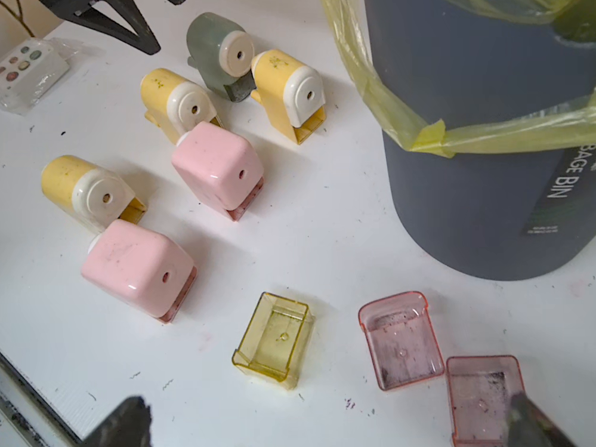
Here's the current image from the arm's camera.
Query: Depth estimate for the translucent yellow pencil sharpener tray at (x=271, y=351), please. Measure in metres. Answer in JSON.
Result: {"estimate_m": 0.341}
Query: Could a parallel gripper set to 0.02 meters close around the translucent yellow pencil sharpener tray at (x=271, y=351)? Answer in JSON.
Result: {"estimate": false}
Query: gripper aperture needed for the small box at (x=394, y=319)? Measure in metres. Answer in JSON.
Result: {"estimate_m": 0.054}
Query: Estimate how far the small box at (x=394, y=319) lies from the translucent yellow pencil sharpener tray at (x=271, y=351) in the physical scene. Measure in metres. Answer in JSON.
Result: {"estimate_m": 0.108}
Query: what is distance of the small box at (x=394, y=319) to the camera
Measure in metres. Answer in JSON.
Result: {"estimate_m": 0.339}
